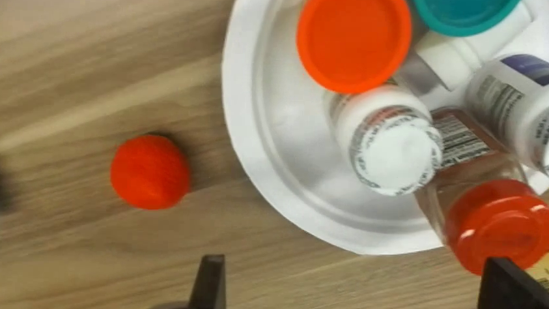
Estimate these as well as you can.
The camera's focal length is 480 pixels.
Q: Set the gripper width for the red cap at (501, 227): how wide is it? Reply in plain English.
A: Around 42 mm, I'd say.
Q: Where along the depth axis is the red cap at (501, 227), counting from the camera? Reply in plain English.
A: Estimated at 203 mm.
